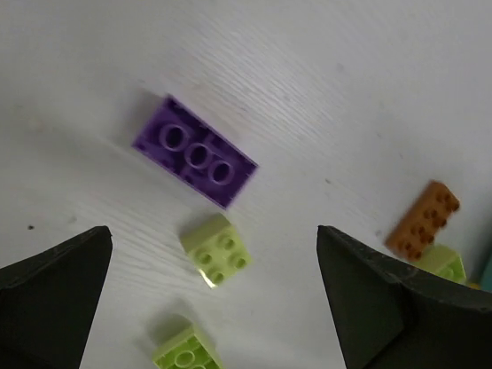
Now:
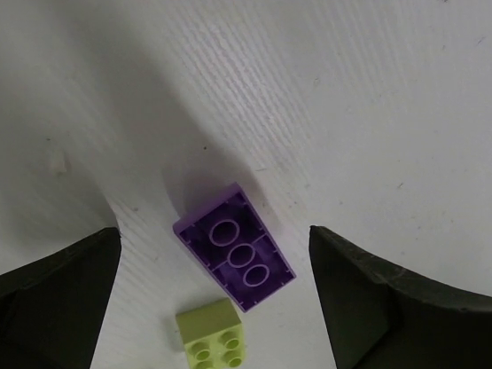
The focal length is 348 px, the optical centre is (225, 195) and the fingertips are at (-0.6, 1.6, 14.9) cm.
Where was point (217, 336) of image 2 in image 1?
[214, 241]
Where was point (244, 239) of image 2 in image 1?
[194, 141]
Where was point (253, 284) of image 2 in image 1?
[222, 181]
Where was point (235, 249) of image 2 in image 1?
[192, 152]
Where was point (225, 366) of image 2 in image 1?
[235, 270]
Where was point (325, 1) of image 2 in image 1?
out of view
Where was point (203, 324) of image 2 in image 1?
[201, 236]
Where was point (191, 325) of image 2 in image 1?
[192, 241]
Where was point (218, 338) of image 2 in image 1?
[216, 243]
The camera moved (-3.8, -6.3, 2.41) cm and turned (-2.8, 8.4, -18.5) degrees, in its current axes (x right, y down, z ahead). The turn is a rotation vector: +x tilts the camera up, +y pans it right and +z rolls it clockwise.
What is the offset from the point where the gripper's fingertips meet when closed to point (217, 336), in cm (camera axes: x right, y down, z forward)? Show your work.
Match in image 1: (214, 241)
Lens distortion: small
Corrected for the turn = (214, 241) rotated by (2.8, -8.4, 18.5) degrees = (152, 211)
Shift in y = 211 − 336 = -125 px
Pixels from centre = 211 − 195 = 16 px
Depth = (focal length × move down − pixels from centre × move ahead) ÷ shift = (348 × (-6.3) − 16 × 2.41) ÷ (-125) = (-2192.4 − 38.56) ÷ (-125) = -2230.96 ÷ (-125) = 17.8 cm
Right of the camera = (x − centre x) × depth ÷ focal length = (217 − 225) × 17.8 ÷ 348 = -0.4 cm
Down from the camera = (y − centre y) × depth ÷ focal length = (336 − 195) × 17.8 ÷ 348 = 7.2 cm
Offset = (right, down, depth) − fingertips = (-0.4, 7.2, 17.8) − (-0.6, 1.6, 14.9) = (0.2, 5.6, 2.9) cm
Between the fingers? no
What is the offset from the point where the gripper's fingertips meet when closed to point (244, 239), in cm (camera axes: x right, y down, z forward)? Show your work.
Match in image 1: (194, 141)
Lens distortion: small
Corrected for the turn = (194, 141) rotated by (2.8, -8.4, 18.5) degrees = (164, 107)
Shift in y = 107 − 239 = -132 px
Pixels from centre = 107 − 195 = -88 px
Depth = (focal length × move down − pixels from centre × move ahead) ÷ shift = (348 × (-6.3) − (-88) × 2.41) ÷ (-132) = (-2192.4 − (-212.08)) ÷ (-132) = -1980.32 ÷ (-132) = 15.0 cm
Right of the camera = (x − centre x) × depth ÷ focal length = (244 − 225) × 15.0 ÷ 348 = 0.8 cm
Down from the camera = (y − centre y) × depth ÷ focal length = (239 − 195) × 15.0 ÷ 348 = 1.9 cm
Offset = (right, down, depth) − fingertips = (0.8, 1.9, 15.0) − (-0.6, 1.6, 14.9) = (1.4, 0.3, 0.1) cm
Between the fingers? yes
